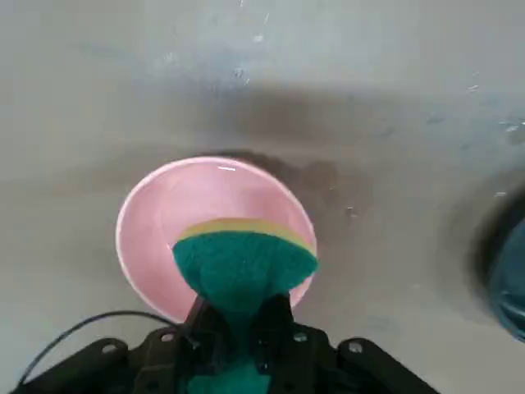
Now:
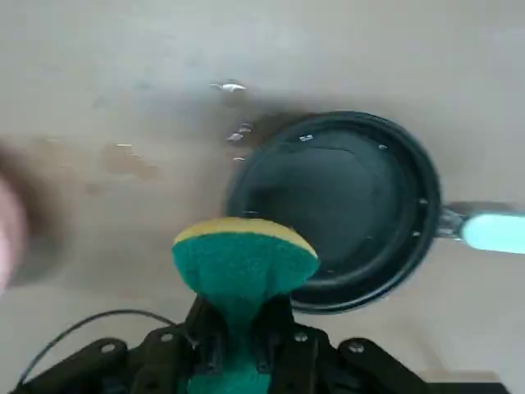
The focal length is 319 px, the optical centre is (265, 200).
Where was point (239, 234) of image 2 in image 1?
moved
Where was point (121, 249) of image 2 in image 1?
[354, 268]
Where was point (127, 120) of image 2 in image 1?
[400, 149]
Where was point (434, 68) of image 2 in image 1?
out of view
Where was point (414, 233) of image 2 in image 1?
out of view
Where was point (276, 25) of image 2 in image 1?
out of view
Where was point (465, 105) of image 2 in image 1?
out of view
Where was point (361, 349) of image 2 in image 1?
on the gripper
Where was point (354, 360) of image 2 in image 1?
on the gripper
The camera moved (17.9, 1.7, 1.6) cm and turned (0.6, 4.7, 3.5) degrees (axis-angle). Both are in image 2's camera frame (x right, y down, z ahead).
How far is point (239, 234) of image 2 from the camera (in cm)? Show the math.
In image 1: it moved, so can't triangulate
Depth ≈ 12.5 cm
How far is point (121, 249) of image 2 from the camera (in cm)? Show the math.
In image 1: (354, 268)
Lens distortion: small
With the camera's turn undone = (354, 268) rotated by (-0.6, -4.7, -3.5) degrees = (331, 265)
Shift in x = 331 − 121 = 210 px
Pixels from centre = 331 − 265 = 66 px
Depth = (focal length × move right − pixels from centre × move ahead) ÷ shift = (319 × 17.9 − 66 × 1.6) ÷ 210 = (5710.1 − 105.6) ÷ 210 = 5604.5 ÷ 210 = 26.7 cm
